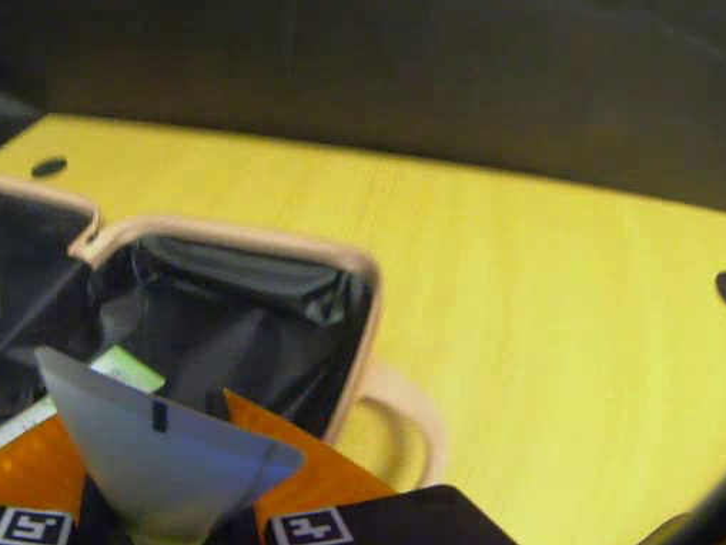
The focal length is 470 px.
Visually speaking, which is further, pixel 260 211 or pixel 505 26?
pixel 260 211

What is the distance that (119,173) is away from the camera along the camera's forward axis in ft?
1.572

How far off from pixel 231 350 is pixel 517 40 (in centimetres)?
37.4

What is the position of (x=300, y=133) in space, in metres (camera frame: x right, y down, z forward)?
(-0.065, -0.174, 0.488)

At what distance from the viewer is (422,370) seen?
1.136 feet

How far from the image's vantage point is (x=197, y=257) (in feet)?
1.128

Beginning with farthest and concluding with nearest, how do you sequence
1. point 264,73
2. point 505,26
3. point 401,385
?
point 264,73, point 505,26, point 401,385

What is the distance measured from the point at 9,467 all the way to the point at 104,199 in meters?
0.454

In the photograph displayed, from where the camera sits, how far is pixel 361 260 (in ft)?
1.051

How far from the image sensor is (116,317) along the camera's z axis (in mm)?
334

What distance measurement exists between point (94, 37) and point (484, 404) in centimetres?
54.2

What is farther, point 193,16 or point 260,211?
point 260,211

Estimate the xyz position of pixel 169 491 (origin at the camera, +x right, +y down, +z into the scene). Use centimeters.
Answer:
(-3.2, 5.1, 7.6)

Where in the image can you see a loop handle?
[408, 430]

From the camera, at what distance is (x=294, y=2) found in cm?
32.8

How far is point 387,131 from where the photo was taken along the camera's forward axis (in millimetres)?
467

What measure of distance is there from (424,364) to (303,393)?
0.317 ft

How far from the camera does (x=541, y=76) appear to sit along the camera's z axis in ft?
1.222
